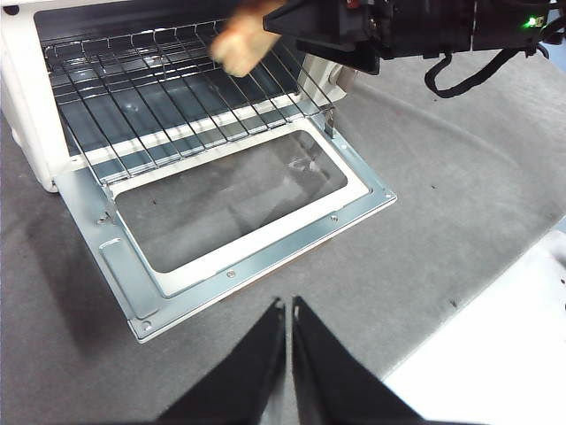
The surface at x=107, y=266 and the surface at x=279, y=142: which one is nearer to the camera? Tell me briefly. The surface at x=107, y=266 is closer to the camera.
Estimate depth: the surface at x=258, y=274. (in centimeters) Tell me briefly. Depth: 34.6 cm.
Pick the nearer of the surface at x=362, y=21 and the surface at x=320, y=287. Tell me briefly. The surface at x=362, y=21 is closer to the camera.
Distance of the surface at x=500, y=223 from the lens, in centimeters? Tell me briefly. The depth is 52.6 cm.
